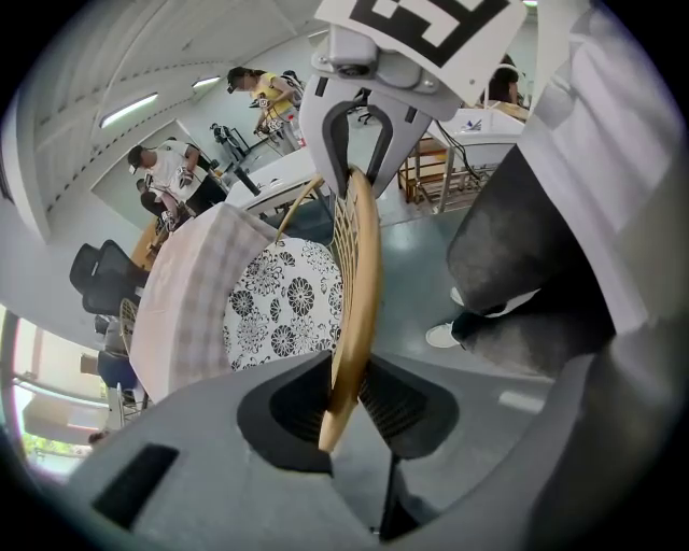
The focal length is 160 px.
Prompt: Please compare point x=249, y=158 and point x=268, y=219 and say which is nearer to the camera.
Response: Point x=268, y=219

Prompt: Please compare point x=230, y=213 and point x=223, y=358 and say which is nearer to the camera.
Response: Point x=223, y=358

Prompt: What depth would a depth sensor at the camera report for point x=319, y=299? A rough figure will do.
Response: 16 inches

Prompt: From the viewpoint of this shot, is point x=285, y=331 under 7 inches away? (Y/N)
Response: N

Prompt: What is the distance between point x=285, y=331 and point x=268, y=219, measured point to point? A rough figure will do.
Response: 45 inches

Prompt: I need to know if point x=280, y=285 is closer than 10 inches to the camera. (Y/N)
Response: N

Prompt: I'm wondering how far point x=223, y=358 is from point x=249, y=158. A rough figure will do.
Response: 237 inches

